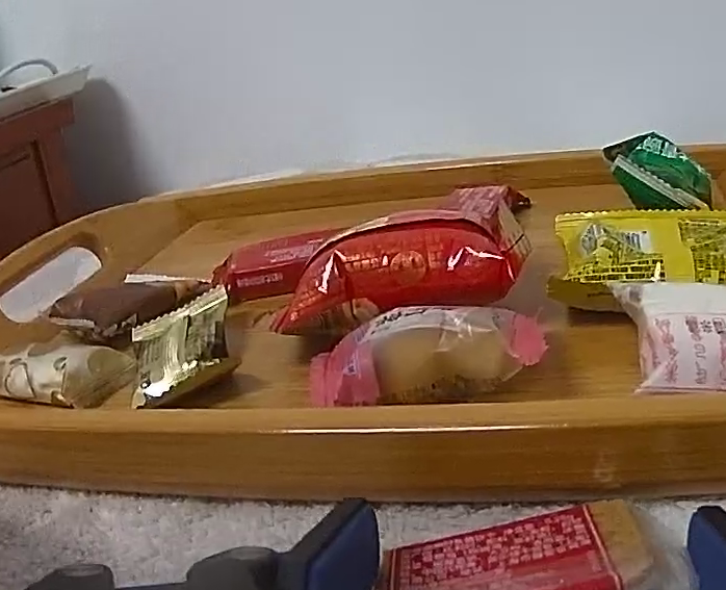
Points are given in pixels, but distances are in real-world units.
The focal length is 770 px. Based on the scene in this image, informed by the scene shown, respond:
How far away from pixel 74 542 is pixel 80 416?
0.036 m

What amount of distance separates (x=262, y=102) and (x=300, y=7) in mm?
94

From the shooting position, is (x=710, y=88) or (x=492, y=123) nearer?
(x=710, y=88)

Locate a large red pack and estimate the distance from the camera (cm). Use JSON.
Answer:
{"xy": [404, 274], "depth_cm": 24.5}

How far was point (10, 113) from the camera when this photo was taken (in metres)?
0.620

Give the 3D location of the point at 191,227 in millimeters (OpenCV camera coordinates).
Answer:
(-102, -40, 451)

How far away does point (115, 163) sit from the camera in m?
0.772

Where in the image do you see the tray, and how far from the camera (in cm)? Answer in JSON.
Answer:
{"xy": [430, 440], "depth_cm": 17.8}

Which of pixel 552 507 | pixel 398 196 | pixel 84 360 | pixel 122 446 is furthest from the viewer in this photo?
pixel 398 196

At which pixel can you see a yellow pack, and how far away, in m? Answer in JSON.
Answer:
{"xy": [664, 258], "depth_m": 0.243}

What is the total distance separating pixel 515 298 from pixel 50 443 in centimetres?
16.5

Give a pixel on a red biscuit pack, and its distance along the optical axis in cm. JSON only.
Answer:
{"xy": [513, 576], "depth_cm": 15.3}

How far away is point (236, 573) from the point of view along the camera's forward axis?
0.308 feet

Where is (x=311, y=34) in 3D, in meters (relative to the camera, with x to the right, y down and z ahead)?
(-0.052, -0.226, 0.657)

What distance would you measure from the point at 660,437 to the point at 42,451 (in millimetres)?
178

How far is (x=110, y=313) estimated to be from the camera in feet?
1.000

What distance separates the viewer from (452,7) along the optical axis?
61.0cm

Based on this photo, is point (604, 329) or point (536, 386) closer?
point (536, 386)

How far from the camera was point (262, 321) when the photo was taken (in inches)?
11.87

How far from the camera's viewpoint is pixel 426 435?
0.178 meters

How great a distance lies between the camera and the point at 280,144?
707 millimetres
